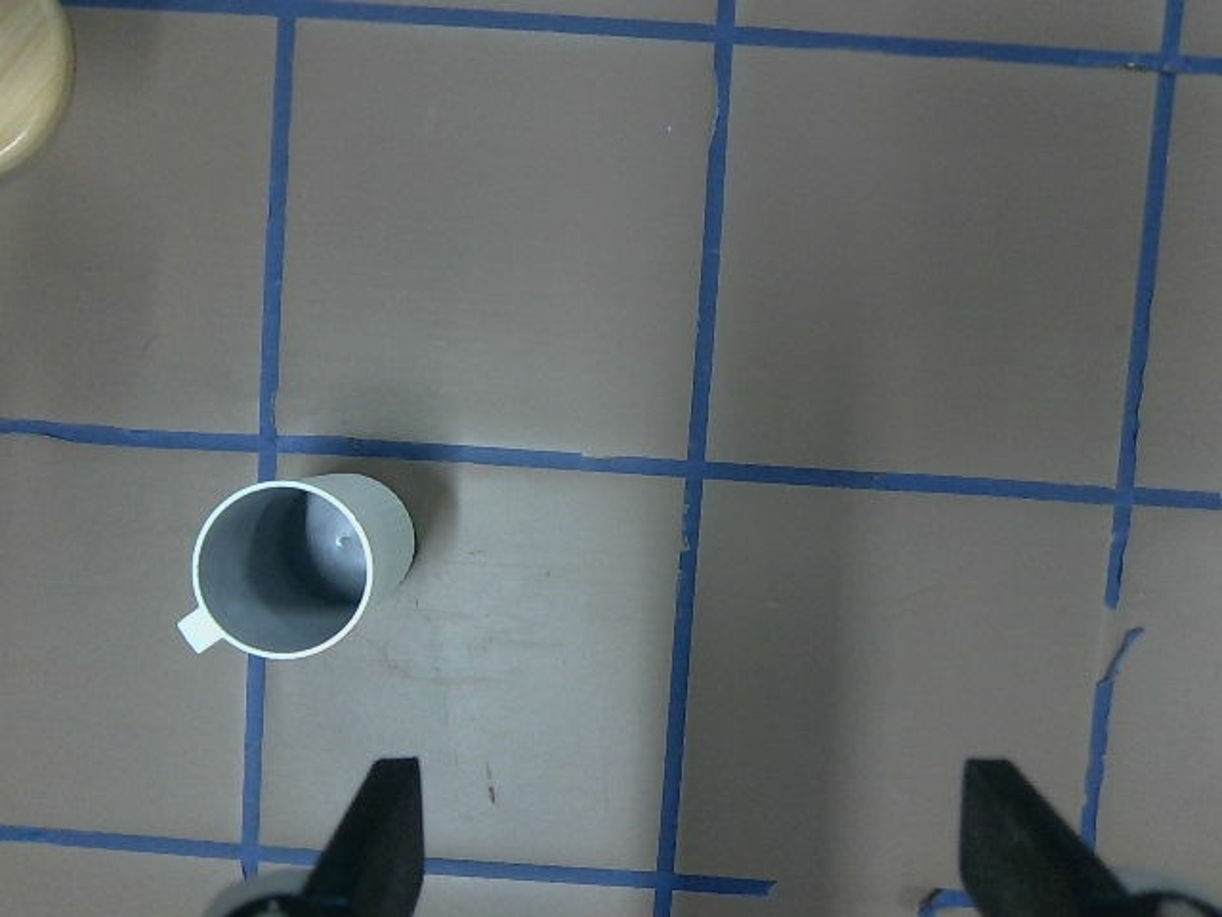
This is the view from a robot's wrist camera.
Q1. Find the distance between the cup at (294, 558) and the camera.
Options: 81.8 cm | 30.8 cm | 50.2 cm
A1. 50.2 cm

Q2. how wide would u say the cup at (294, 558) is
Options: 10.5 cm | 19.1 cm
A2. 10.5 cm

